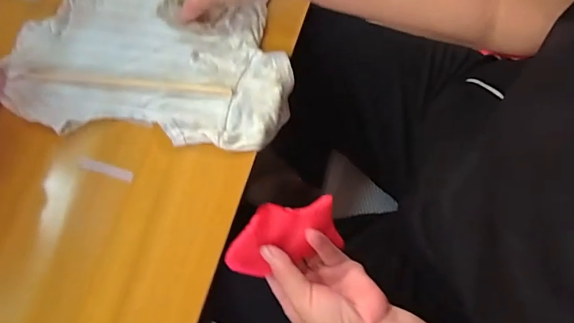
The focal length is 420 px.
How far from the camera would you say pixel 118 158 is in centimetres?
43.9

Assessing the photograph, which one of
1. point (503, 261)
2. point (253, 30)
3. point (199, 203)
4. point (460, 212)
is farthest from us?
point (253, 30)

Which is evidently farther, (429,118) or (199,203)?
(429,118)

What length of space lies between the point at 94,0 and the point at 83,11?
0.02m

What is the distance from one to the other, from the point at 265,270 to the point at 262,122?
15.2cm

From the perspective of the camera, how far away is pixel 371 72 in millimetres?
488

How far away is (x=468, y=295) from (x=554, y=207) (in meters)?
0.11

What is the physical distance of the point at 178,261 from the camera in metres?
0.40

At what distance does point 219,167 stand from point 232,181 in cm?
1.9

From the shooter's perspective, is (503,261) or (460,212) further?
(460,212)

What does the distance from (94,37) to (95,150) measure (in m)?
0.13

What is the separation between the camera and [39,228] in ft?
1.42

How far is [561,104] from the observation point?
0.24m

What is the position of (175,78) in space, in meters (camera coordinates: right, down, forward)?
(-0.121, -0.090, 0.457)

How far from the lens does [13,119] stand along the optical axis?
462 mm

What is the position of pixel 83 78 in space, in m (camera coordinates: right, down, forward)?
(-0.222, -0.090, 0.460)

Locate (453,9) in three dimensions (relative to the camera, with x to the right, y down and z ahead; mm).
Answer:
(142, -130, 361)

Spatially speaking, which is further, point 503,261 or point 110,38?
point 110,38

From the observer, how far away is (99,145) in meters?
0.44

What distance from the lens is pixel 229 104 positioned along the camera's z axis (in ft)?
1.46

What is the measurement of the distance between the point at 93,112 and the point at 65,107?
0.03 meters

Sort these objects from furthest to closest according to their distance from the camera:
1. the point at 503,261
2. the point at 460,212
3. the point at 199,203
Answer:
1. the point at 199,203
2. the point at 460,212
3. the point at 503,261

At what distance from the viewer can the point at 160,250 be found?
40.7 cm
